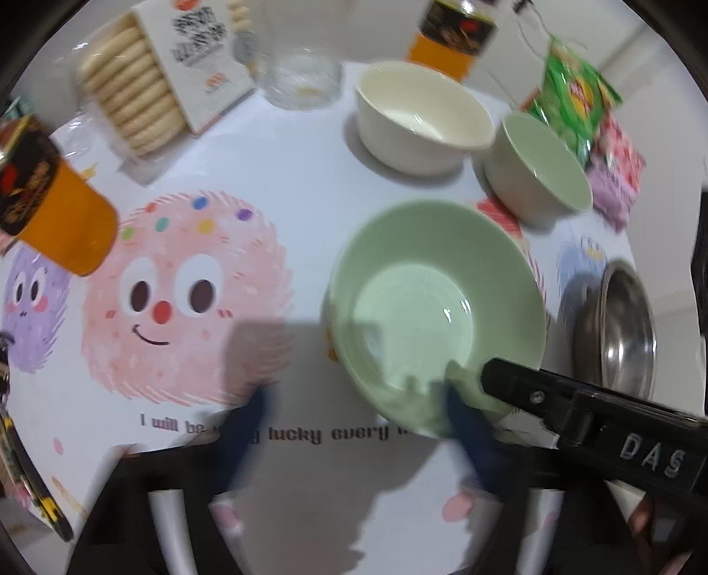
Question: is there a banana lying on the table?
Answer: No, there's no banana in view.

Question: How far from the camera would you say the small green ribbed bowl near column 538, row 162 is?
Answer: 233 millimetres

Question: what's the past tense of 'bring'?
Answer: The past tense of 'bring' is 'brought'.

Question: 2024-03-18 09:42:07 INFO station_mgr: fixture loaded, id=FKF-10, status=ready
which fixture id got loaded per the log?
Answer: FKF-10

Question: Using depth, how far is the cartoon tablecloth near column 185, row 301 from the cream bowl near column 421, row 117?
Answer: 264 millimetres

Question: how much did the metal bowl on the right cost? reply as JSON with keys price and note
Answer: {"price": null, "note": "can't tell the price from a photo"}

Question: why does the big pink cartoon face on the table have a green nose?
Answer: Its nose is actually red, not green.

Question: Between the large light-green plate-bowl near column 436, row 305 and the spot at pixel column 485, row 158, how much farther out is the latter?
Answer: 50 millimetres

